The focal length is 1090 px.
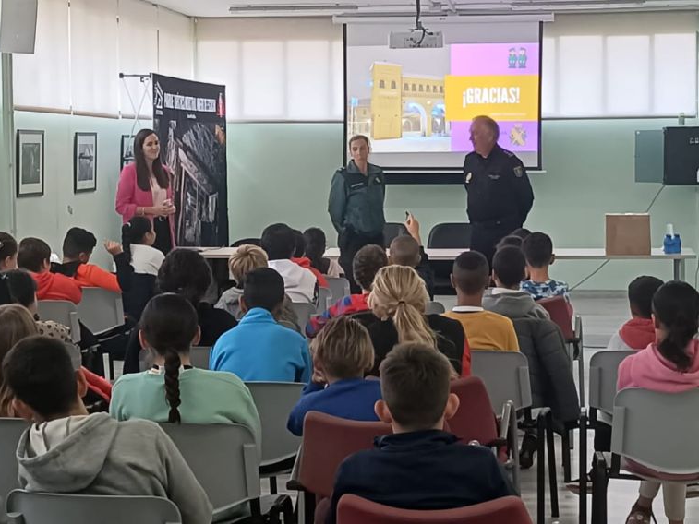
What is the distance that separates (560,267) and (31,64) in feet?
20.4

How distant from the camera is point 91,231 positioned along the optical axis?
9601mm

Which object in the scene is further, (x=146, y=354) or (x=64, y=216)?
(x=64, y=216)

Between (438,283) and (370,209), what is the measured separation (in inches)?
130

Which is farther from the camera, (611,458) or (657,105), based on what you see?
(657,105)

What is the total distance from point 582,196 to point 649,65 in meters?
1.56

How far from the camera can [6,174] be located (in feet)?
26.3

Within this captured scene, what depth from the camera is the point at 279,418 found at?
3657 millimetres

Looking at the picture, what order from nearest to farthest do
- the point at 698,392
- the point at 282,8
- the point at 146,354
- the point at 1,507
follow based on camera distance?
the point at 1,507, the point at 698,392, the point at 146,354, the point at 282,8

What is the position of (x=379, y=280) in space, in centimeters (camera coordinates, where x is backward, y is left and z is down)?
(-383, -11, 7)

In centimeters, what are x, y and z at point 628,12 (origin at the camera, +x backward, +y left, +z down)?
(-1159, -297, -266)

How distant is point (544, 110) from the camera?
1183 centimetres

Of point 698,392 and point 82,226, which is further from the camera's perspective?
point 82,226

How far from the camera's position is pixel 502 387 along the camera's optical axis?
4.17 m

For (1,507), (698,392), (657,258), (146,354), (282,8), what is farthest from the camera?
(282,8)

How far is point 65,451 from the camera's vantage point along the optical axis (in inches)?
94.2

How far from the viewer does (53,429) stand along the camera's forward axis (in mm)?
2471

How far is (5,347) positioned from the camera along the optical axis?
10.5 ft

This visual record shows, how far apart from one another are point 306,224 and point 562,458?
7688 mm

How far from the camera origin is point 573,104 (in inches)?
464

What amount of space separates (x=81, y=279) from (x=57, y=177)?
9.66ft

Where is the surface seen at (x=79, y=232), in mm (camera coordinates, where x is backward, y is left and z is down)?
(-6098, 1508, -163)

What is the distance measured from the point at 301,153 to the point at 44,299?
22.7 feet
